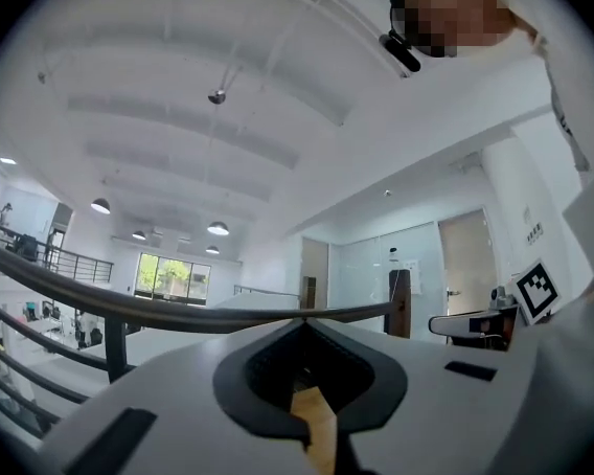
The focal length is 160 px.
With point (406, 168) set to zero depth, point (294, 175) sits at 2.15 meters.
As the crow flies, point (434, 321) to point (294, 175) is 3.55 meters.
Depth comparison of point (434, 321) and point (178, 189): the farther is point (178, 189).
